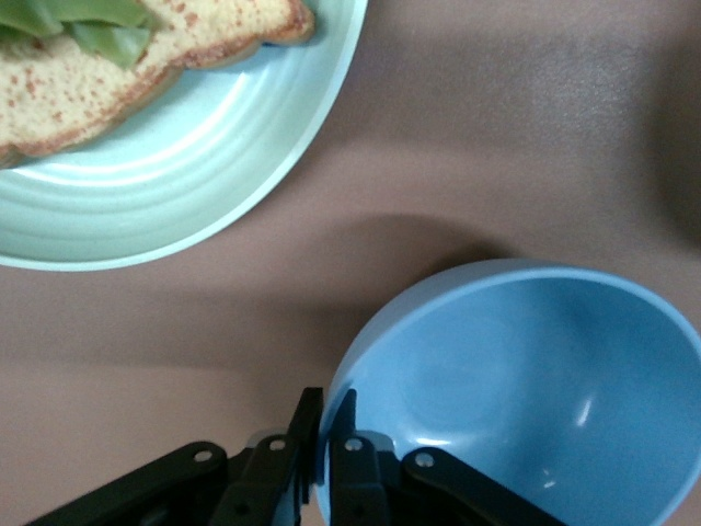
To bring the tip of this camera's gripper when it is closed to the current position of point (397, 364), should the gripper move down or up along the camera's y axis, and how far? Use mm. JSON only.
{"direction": "up", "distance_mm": 22}

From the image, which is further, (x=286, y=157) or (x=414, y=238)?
(x=414, y=238)

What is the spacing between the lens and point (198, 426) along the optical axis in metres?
0.205

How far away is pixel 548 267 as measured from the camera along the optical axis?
0.125 metres

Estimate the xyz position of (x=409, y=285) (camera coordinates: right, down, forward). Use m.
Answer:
(0.023, 0.007, 0.176)

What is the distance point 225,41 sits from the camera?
11.6cm

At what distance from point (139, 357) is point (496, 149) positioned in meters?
0.173

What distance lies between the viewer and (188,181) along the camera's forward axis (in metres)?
0.146

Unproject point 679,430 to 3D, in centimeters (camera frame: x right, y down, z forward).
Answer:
(10.9, 5.4, 14.1)

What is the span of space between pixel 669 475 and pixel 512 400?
0.057 m

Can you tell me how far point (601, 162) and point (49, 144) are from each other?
0.187 meters

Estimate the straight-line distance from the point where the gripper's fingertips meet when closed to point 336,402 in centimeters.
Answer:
3.9

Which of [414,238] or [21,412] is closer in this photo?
[414,238]

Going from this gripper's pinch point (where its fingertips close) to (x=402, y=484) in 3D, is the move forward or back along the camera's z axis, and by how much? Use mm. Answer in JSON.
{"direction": "back", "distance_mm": 55}

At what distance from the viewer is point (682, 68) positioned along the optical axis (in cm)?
14.5

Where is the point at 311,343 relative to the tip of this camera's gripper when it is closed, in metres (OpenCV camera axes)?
(-0.008, -0.029, 0.023)

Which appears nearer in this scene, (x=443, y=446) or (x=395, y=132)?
(x=395, y=132)

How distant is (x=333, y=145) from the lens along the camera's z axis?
15.3 cm

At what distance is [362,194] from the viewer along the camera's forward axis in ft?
0.526

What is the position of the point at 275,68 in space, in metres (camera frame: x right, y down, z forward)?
(-0.025, -0.064, 0.135)

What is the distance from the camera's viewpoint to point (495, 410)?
0.186m

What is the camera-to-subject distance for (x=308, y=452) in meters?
0.127

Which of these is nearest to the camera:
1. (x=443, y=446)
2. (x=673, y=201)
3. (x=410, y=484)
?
(x=410, y=484)

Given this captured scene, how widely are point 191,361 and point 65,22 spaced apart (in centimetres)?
13.2

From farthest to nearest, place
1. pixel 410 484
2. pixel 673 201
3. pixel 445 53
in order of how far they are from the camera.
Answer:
1. pixel 673 201
2. pixel 445 53
3. pixel 410 484

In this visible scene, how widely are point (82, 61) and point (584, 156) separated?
6.57 inches

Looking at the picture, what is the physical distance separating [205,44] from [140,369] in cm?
14.2
